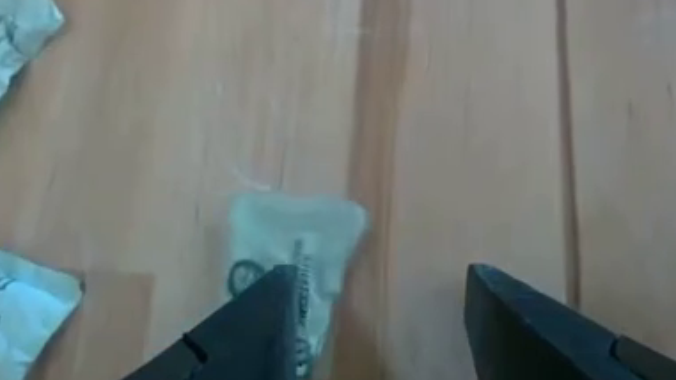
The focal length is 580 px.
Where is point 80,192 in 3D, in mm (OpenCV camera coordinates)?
(-64, 1, 143)

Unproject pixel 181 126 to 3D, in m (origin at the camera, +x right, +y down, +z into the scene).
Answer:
(-0.038, -0.015, 0.141)

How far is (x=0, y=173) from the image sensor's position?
15.3 centimetres

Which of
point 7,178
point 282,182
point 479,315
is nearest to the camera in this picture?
point 479,315

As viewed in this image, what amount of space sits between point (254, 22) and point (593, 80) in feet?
0.26

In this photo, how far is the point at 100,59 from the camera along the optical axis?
15.5cm

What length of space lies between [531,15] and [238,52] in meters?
0.07

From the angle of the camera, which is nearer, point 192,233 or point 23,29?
point 192,233

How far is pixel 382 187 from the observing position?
122 mm

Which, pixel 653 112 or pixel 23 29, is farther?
pixel 23 29

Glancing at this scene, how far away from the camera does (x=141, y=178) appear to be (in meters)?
0.14

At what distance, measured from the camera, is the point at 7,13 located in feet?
0.53

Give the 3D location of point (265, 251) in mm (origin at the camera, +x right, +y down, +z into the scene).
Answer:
(-16, 13, 124)

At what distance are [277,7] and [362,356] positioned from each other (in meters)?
0.09

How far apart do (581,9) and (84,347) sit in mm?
131

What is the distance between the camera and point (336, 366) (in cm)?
11.3

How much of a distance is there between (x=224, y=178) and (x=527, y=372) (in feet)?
0.26

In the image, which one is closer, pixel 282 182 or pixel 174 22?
pixel 282 182

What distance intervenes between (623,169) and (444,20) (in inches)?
1.97

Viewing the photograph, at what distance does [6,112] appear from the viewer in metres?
0.16

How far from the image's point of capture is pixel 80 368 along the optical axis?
0.13 metres

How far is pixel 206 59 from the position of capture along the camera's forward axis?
145 millimetres

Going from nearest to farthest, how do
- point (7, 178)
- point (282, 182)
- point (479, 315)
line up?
point (479, 315) < point (282, 182) < point (7, 178)
